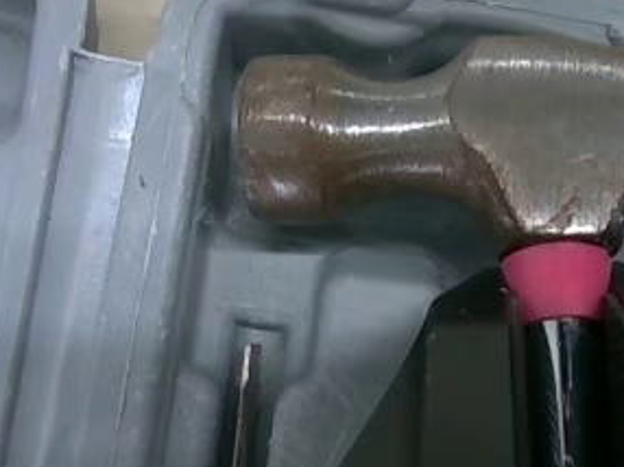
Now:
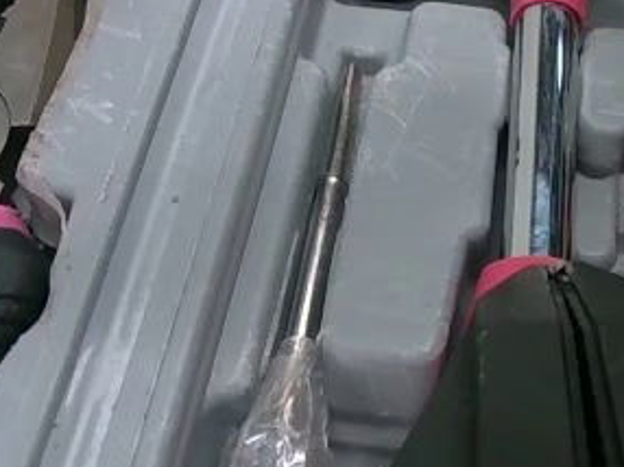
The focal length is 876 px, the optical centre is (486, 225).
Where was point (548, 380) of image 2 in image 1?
on the gripper
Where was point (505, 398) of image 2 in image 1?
on the gripper
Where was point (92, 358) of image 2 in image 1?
out of view
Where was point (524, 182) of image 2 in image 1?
out of view
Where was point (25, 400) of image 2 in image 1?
out of view
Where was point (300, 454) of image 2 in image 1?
out of view
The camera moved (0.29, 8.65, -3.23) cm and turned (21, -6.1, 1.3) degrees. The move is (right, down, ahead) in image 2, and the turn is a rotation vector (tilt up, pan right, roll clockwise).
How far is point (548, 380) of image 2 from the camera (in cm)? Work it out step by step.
Match in image 1: it moves with the camera, so can't triangulate
Depth by eye ≈ 7.2 cm
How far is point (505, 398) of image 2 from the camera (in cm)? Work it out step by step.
Match in image 1: it moves with the camera, so can't triangulate
Depth by eye ≈ 7.0 cm
